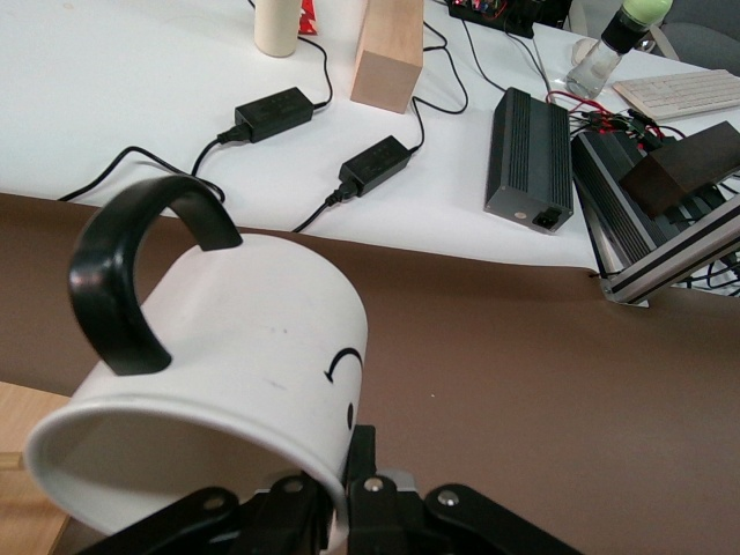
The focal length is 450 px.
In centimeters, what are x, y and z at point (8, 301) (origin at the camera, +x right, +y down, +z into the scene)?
(-36.0, 1.9, 43.7)

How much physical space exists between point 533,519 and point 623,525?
0.12m

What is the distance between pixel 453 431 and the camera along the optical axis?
500 mm

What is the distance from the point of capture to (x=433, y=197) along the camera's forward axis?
681 mm

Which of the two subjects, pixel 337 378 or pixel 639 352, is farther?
pixel 639 352

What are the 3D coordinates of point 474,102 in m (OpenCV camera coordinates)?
(0.187, -0.334, 0.827)

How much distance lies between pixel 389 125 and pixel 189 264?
0.64 meters

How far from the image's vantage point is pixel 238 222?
0.56 metres

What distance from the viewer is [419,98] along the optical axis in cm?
78.6

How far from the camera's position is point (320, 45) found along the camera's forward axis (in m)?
0.78

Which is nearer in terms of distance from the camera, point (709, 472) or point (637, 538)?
point (637, 538)

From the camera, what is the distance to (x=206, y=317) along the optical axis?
0.12 metres

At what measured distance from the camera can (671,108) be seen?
3.295 feet

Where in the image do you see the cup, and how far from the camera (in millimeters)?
(231, 335), 118 millimeters

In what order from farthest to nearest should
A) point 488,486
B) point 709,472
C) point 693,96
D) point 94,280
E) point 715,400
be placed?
point 693,96 > point 715,400 > point 709,472 > point 488,486 > point 94,280

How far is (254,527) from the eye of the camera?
0.309 feet

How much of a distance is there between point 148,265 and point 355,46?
55.5 cm

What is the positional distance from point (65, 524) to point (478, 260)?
1.739 ft
